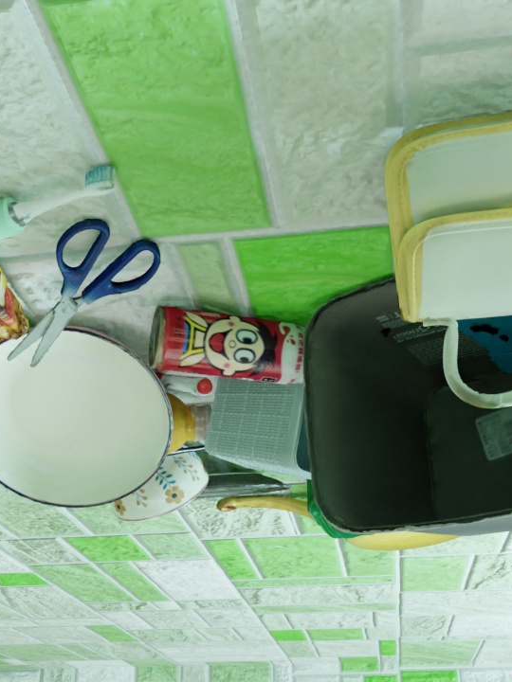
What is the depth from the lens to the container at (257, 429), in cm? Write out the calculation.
Edges: (206, 432), (306, 432)
True size across the line of sight ≈ 9.4 cm
Apparent size = 306 − 206 = 100 px
Focal length ≈ 870 px
Depth = focal length × true size ÷ apparent size = 870 × 9.4 ÷ 100 = 81.8 cm
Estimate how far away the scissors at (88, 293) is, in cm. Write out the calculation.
Edges: (7, 358), (157, 246)
True size across the line of sight ≈ 14.5 cm
Apparent size = √((157 − 7)² + (358 − 246)²) = 187 px
Depth = focal length × true size ÷ apparent size = 870 × 14.5 ÷ 187 = 67.5 cm
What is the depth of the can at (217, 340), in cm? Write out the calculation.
Edges: (150, 338), (303, 352)
True size across the line of sight ≈ 12.9 cm
Apparent size = √((303 − 150)² + (352 − 338)²) = 154 px
Depth = focal length × true size ÷ apparent size = 870 × 12.9 ÷ 154 = 72.9 cm
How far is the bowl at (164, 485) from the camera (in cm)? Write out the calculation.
Edges: (119, 517), (202, 463)
True size across the line of sight ≈ 11.1 cm
Apparent size = √((202 − 119)² + (517 − 463)²) = 99 px
Depth = focal length × true size ÷ apparent size = 870 × 11.1 ÷ 99 = 97.5 cm
